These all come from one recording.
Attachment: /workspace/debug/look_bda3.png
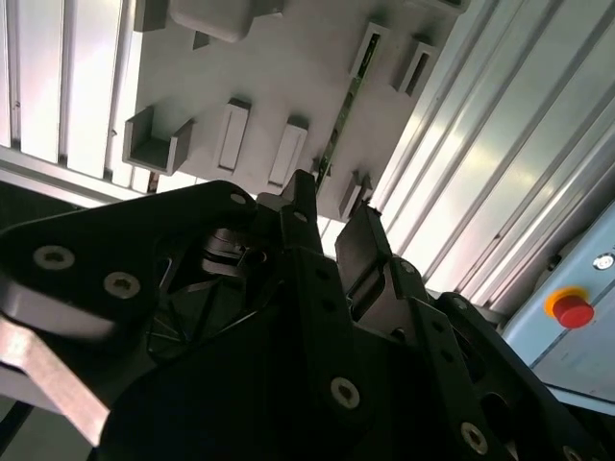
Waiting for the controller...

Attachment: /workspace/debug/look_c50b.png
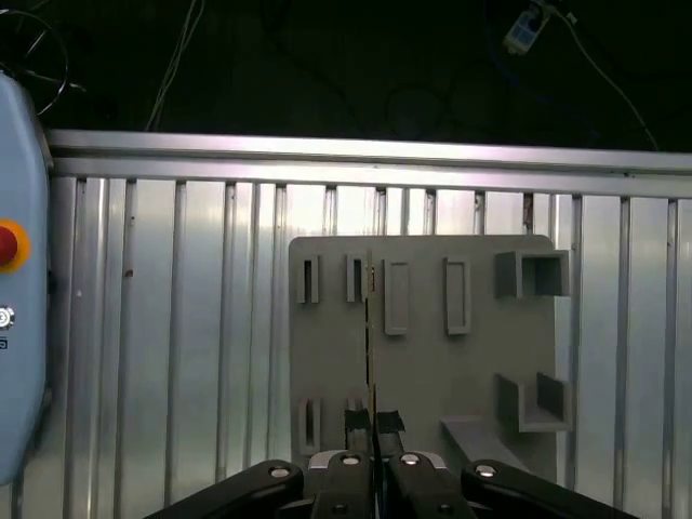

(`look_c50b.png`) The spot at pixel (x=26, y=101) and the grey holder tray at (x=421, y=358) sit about 348 mm from each other.
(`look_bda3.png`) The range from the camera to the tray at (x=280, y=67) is 281 mm.
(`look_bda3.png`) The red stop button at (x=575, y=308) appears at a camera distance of 326 mm.
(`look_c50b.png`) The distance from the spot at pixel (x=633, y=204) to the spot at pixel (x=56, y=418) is 494 mm.
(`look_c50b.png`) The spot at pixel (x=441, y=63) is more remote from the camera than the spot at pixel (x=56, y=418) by 843 mm.
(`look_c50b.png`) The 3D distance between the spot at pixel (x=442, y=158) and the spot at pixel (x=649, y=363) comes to 236 mm.
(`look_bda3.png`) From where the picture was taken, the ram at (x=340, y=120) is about 299 mm away.
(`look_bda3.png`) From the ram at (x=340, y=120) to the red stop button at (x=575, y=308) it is 259 mm.
